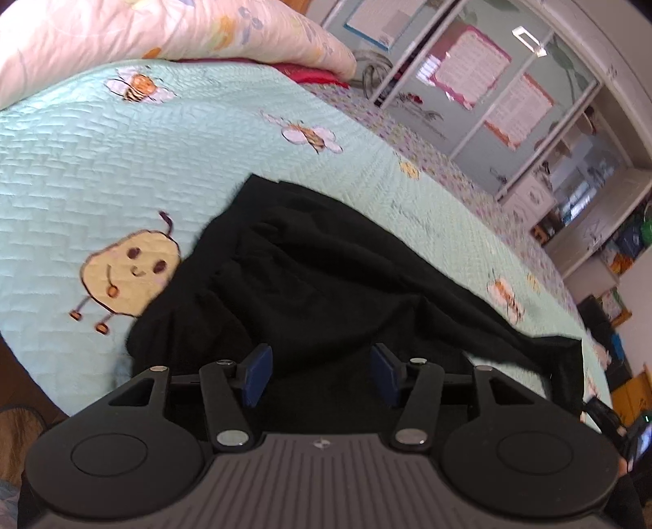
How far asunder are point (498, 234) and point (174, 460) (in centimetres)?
115.8

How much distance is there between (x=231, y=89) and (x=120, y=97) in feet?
0.924

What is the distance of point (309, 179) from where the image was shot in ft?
1.458

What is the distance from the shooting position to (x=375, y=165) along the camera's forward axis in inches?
25.84

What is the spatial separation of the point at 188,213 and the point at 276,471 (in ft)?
0.906

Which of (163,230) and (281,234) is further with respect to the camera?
(281,234)

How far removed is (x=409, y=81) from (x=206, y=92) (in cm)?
205.8

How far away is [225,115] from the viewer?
0.423 metres

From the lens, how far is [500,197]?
221.2cm

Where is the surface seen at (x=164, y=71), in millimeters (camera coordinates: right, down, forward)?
(-283, -372, 400)

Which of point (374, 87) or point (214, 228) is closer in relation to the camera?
point (214, 228)

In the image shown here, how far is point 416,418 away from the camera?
0.066 meters

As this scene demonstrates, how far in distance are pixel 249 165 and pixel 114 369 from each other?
0.318 meters

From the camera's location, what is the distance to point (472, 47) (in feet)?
5.185

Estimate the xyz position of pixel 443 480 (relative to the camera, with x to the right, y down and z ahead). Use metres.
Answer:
(0.024, 0.039, 0.046)

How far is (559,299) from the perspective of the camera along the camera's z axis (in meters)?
0.990

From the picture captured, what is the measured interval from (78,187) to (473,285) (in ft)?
2.032

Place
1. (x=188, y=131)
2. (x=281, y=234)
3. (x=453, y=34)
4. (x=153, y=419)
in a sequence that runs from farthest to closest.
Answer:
(x=453, y=34), (x=188, y=131), (x=281, y=234), (x=153, y=419)

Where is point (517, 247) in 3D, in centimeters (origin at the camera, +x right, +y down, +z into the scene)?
(80.6, -12.1, 104.7)

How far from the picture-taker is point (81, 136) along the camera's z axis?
24.4 cm

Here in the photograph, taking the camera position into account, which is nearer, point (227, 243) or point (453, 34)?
point (227, 243)

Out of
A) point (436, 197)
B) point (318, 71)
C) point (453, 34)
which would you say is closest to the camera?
point (436, 197)

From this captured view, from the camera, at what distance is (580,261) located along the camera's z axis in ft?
6.688
